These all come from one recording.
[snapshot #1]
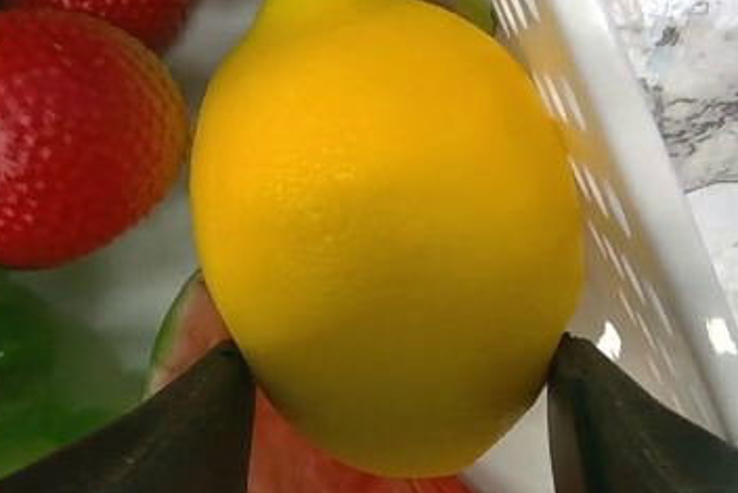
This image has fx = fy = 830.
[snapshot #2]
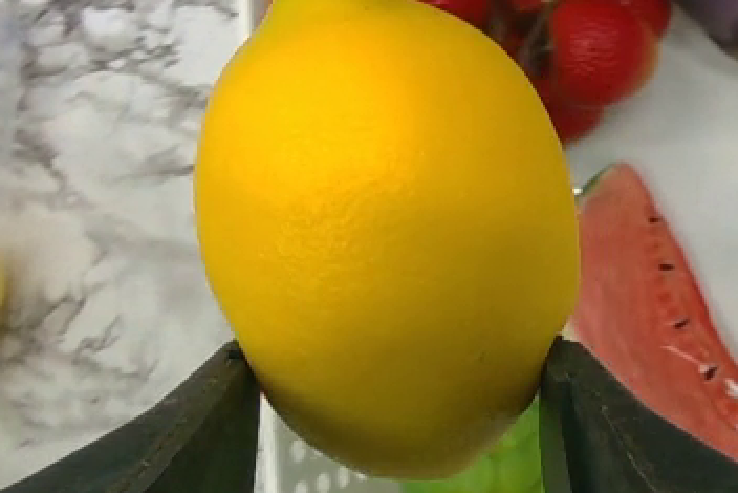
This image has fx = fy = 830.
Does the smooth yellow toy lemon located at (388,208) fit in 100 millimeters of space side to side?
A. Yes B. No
A
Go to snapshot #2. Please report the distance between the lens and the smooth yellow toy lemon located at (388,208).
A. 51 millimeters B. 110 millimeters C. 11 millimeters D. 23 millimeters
B
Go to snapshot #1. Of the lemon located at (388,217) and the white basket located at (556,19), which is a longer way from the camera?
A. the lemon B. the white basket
A
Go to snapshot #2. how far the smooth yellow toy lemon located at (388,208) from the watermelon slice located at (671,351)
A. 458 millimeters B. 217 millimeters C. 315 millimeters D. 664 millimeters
B
